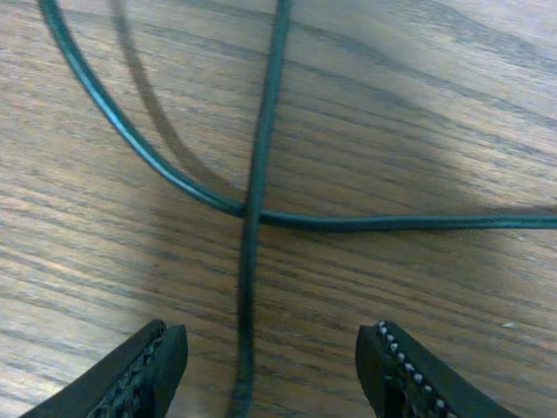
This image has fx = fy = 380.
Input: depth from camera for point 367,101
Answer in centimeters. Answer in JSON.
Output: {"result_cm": 13.1}
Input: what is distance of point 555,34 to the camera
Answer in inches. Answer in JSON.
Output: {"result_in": 5.4}
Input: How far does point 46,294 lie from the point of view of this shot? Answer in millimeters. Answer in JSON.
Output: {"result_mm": 116}
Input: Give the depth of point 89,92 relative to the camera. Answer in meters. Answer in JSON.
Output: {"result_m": 0.127}
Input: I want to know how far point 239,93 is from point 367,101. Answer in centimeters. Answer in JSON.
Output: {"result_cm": 4.4}
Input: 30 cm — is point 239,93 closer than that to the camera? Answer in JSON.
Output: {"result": true}
